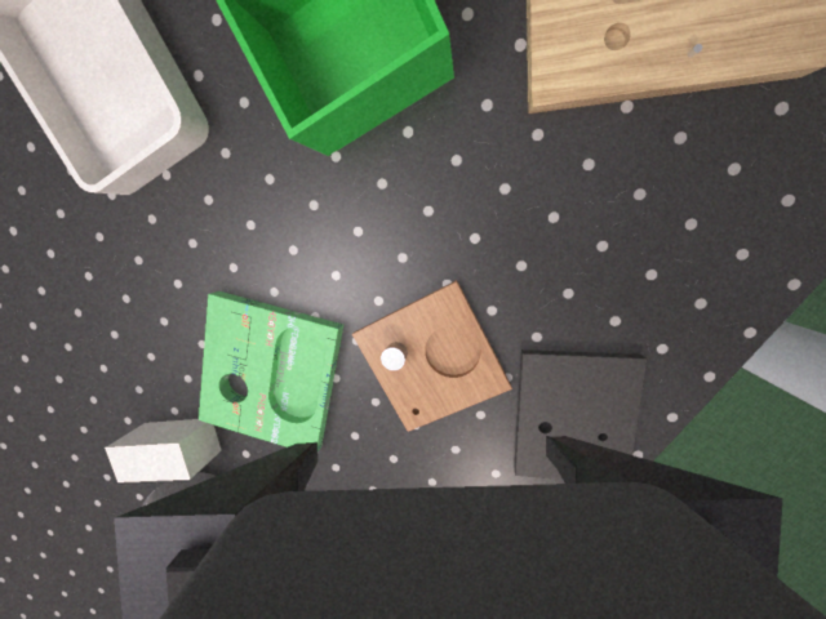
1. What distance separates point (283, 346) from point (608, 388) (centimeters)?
32
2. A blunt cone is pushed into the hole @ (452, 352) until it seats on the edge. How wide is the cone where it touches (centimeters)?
5
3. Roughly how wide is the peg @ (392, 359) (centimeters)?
2
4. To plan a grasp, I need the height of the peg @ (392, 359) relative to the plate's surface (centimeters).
2
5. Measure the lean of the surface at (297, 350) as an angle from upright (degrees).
90
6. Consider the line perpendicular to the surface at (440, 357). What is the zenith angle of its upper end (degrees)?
0
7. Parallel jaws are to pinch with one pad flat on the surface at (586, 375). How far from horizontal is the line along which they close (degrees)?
90
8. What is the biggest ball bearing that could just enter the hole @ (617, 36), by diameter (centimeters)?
2
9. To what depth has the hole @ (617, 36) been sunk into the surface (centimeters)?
1
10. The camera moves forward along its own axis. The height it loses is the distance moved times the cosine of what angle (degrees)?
16
